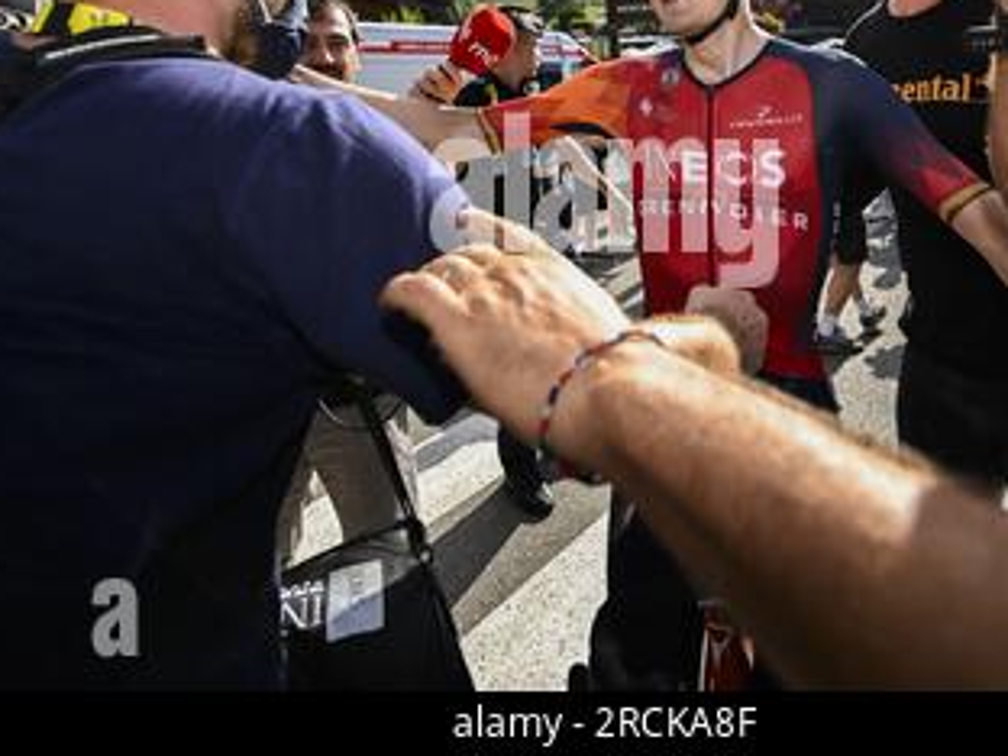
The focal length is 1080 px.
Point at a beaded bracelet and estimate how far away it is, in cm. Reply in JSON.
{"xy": [563, 386], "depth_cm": 49.8}
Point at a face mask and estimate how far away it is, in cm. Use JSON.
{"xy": [282, 21], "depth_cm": 86.7}
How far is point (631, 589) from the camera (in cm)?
106.4
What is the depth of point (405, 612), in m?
0.814
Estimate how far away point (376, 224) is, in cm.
57.8
